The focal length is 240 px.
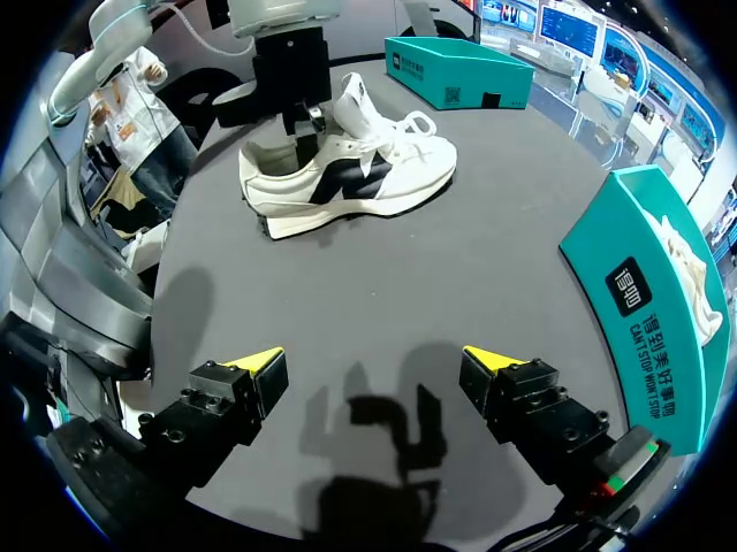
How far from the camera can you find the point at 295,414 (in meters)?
0.200

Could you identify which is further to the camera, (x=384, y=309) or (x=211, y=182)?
(x=211, y=182)

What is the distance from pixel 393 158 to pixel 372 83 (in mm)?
530

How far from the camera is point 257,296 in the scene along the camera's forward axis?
0.884ft

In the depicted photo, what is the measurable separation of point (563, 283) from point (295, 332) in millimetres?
329

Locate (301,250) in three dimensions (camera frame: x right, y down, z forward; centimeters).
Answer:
(-9.1, -1.8, 29.8)

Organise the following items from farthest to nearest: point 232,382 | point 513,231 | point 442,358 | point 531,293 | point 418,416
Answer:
point 513,231 > point 531,293 > point 442,358 > point 418,416 > point 232,382

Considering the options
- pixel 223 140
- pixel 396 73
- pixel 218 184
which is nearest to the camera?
pixel 218 184

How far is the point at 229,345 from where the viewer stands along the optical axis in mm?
239

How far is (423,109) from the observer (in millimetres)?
470

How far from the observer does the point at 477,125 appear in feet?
1.399

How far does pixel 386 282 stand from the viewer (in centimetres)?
26.6

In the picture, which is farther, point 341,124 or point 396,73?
point 396,73

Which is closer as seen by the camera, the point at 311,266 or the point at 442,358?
the point at 442,358

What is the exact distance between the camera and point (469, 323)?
234mm

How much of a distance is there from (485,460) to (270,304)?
288 mm

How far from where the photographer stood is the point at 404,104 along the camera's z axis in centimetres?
49.1

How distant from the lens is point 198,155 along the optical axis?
0.489 meters

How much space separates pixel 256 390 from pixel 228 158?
21.56 inches

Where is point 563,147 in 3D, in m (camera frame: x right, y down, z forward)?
(0.443, -0.273, 0.392)

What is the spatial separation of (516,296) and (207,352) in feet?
1.222

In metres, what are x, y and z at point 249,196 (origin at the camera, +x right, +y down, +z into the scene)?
(-0.150, -0.083, 0.259)

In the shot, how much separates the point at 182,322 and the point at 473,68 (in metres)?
0.714
